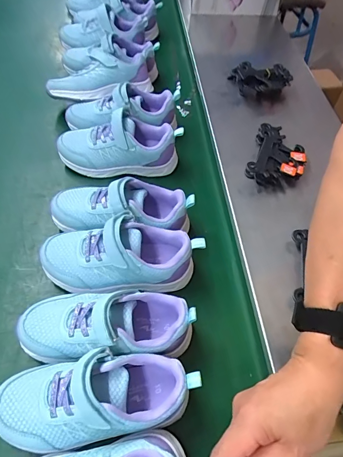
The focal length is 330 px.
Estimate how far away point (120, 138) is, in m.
0.481
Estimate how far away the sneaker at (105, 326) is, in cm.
34.7
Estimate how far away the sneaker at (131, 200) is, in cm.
43.2
